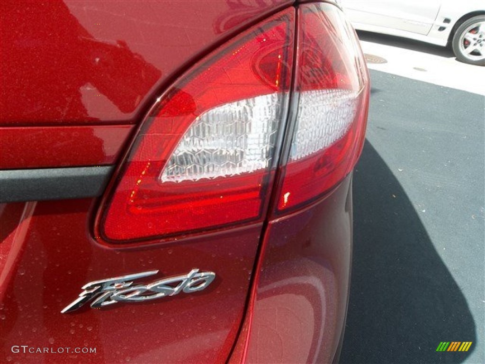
What is the distance between point (160, 39) and the chrome fiesta badge at (139, 291), measured point to point?
A) 112.6 cm
B) 40.7 cm
C) 24.4 cm
D) 67.7 cm
C) 24.4 cm
Could you check which is nearer to the camera, point (160, 39) or point (266, 270)?
A) point (160, 39)
B) point (266, 270)
A) point (160, 39)
Depth reading at the chrome fiesta badge?
A) 47.5 cm
B) 31.4 cm
C) 72.1 cm
D) 20.7 cm
C) 72.1 cm
Find the depth of point (43, 208).
A) 67.6 cm
B) 31.5 cm
A) 67.6 cm
Compute the depth of point (86, 210) in camera coordinates.
A) 69.0 cm
B) 35.6 cm
A) 69.0 cm
